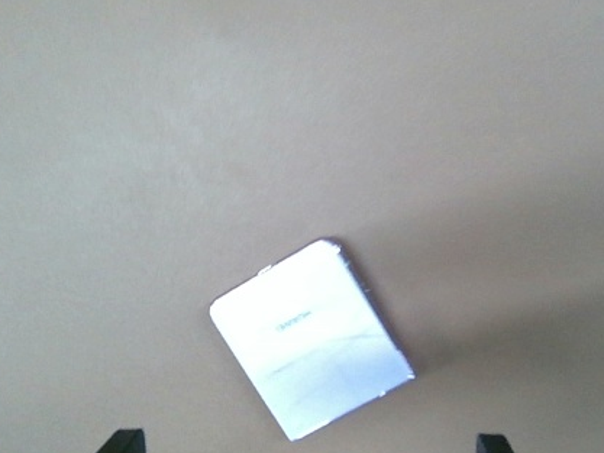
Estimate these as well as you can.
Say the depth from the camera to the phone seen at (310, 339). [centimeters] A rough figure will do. Approximately 28 cm.
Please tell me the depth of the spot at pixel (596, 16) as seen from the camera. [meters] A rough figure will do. Approximately 0.26 m.
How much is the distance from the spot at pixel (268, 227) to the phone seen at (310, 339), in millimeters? Approximately 62 mm.
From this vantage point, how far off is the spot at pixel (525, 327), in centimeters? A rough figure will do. Approximately 28 cm.
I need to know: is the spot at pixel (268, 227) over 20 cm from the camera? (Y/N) Y.
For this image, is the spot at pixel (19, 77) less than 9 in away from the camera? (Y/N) N.
